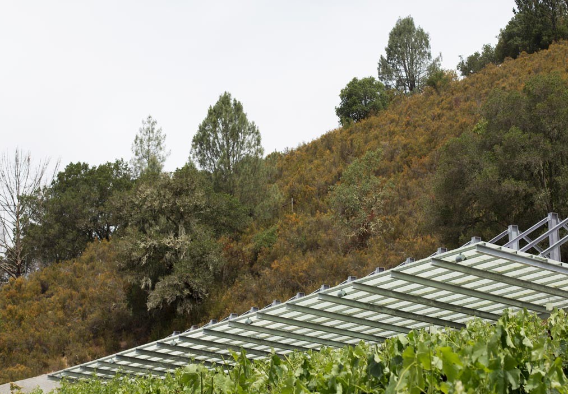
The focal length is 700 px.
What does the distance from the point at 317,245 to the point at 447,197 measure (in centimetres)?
841

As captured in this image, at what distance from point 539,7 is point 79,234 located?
34027 mm

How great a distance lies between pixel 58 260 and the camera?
42983 mm

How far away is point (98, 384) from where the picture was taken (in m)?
11.0

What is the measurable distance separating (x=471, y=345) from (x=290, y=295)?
25441 millimetres

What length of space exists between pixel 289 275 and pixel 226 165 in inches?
368

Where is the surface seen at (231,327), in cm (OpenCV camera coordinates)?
(-102, 256, 1392)

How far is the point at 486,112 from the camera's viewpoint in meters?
24.9

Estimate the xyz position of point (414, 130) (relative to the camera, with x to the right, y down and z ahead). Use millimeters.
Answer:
(7538, -3850, 39984)

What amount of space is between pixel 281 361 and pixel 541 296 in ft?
31.5

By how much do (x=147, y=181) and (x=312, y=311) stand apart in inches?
882

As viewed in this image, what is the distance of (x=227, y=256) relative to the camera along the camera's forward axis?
107 ft

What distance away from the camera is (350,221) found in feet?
104

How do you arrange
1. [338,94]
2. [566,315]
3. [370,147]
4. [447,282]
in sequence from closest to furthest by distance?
[566,315]
[447,282]
[370,147]
[338,94]

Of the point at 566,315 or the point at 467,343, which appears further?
the point at 566,315

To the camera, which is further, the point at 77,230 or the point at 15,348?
the point at 77,230

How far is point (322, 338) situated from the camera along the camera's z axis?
15.0 metres

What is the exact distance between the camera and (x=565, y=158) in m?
22.6

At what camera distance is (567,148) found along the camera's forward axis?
22302 mm

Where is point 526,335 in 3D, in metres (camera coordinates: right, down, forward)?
(1.35, 0.77, 3.85)

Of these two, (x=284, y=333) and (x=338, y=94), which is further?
(x=338, y=94)

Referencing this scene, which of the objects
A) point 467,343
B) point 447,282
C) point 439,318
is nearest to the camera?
point 467,343

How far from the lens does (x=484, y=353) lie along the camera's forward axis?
2948 millimetres
